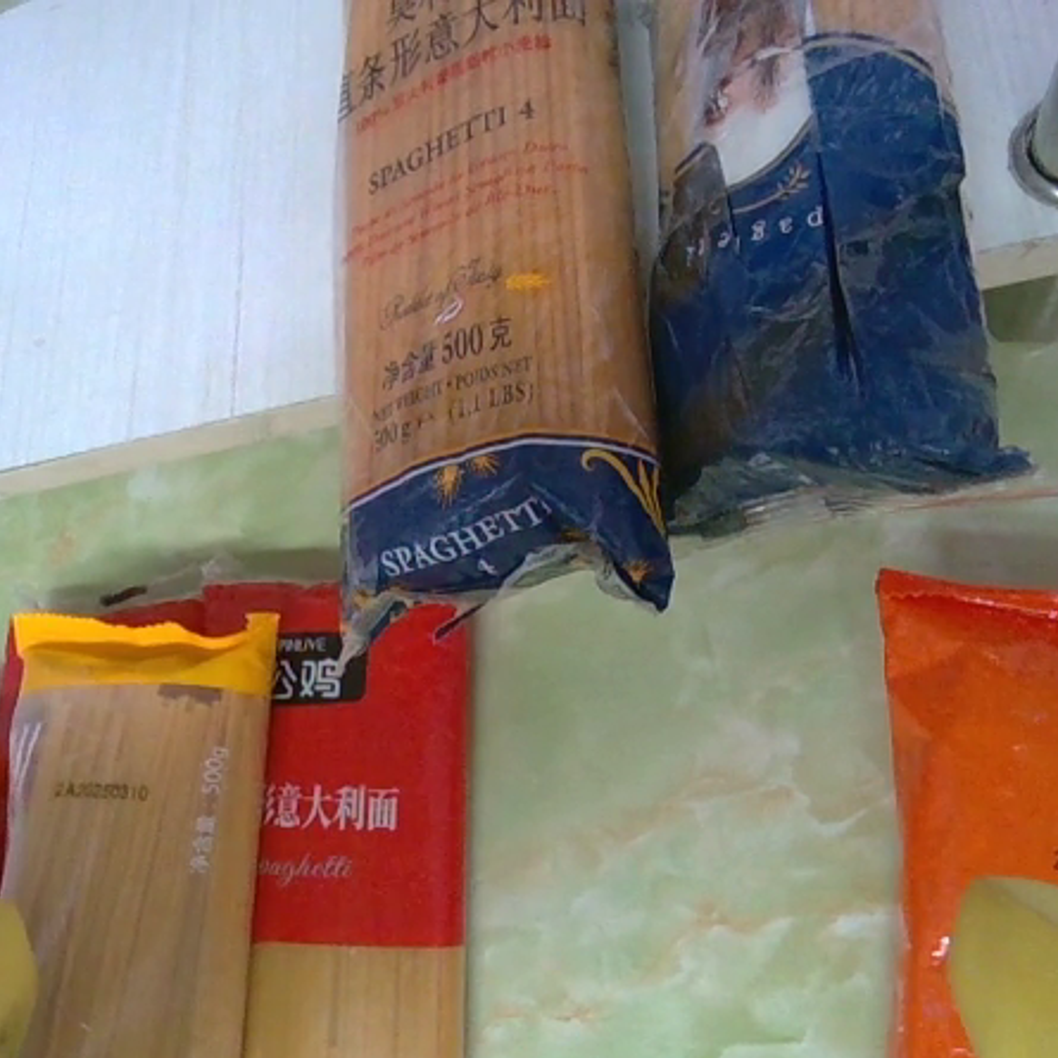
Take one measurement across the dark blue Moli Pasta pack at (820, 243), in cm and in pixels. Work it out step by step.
Physical size ≈ 5.9 cm
Edges: (655, 273), (961, 219)
Size in pixels = √((961 − 655)² + (273 − 219)²) = 311 px
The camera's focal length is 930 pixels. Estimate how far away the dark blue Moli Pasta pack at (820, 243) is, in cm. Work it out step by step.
Distance from the camera = focal length × physical size ÷ size in pixels = 930 × 5.9 ÷ 311 = 17.6 cm
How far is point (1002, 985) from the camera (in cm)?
8.5
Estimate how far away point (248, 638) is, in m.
0.260
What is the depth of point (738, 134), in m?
0.188
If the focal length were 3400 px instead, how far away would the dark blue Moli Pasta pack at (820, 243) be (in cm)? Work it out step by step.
Distance from the camera = focal length × physical size ÷ size in pixels = 3400 × 5.9 ÷ 311 = 64.5 cm
